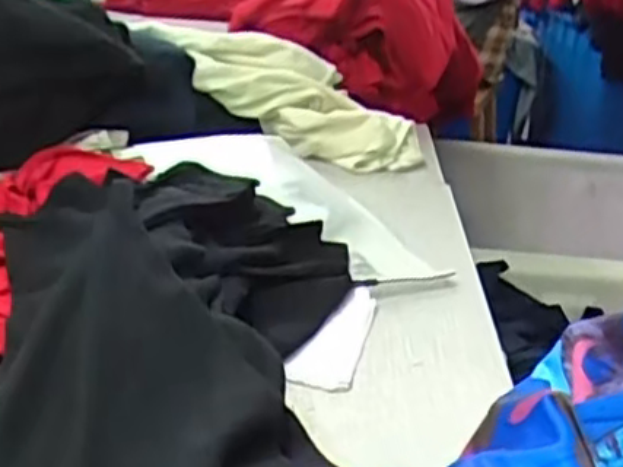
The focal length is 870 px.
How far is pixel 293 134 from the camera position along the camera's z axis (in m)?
1.22

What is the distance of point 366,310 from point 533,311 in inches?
24.41

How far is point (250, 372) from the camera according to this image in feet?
1.72

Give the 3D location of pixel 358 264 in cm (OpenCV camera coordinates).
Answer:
(4.8, 3.2, 89.5)

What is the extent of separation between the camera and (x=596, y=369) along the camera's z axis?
33.5cm

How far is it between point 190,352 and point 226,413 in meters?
0.07

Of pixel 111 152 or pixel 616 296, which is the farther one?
pixel 616 296

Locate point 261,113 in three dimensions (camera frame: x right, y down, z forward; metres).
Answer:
(-0.070, -0.170, 1.231)

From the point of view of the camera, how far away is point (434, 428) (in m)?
0.68

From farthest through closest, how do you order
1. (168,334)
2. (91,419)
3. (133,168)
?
(133,168) → (168,334) → (91,419)

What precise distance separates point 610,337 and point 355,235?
0.61 meters

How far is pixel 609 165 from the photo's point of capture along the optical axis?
6.765 feet

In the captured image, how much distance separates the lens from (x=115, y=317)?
511 mm

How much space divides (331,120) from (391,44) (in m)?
0.22

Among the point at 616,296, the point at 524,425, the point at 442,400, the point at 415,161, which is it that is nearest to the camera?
the point at 524,425

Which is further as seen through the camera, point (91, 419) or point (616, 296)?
point (616, 296)

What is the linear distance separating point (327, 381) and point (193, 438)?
0.26 m

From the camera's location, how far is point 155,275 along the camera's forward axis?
1.917 ft

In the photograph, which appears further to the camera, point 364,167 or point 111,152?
point 364,167

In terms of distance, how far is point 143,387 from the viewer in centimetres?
47.0

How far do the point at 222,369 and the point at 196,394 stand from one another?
0.128 ft

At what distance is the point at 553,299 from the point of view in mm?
1415

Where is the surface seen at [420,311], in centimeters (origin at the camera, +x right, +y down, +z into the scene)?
(10.6, 7.6, 84.7)
